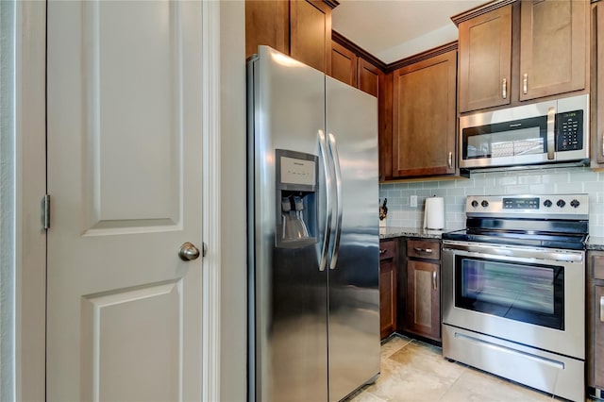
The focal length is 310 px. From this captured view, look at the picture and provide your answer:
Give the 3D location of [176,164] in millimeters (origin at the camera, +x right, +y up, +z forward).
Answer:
(-478, 138, 1193)

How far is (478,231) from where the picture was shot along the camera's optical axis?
243 cm

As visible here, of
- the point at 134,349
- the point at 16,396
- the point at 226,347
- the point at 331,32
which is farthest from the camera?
the point at 331,32

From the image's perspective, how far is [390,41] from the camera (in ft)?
9.95

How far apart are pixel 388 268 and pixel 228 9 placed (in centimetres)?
203

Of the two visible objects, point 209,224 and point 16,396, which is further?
point 209,224

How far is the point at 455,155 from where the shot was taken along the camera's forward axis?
256 cm

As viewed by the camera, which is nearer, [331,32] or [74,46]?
[74,46]

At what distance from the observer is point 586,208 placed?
6.88 feet

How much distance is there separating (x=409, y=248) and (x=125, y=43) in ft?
7.43

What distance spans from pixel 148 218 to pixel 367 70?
7.73 ft

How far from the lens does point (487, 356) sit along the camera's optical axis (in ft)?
6.81

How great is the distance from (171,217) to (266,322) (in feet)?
2.00

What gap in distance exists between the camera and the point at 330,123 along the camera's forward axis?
1.65 meters

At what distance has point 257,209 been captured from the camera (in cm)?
139

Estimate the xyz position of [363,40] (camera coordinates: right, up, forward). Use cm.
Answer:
(59, 153, 299)

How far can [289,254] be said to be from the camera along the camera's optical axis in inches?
57.1

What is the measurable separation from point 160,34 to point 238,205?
28.1 inches

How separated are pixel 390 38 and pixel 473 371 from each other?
284 cm

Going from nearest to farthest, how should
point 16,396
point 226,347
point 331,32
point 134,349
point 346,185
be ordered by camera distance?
point 16,396 → point 134,349 → point 226,347 → point 346,185 → point 331,32

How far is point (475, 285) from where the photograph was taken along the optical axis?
7.13ft

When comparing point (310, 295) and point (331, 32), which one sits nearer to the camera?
point (310, 295)

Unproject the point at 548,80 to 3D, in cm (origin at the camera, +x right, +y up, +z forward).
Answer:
(162, 79, 206)
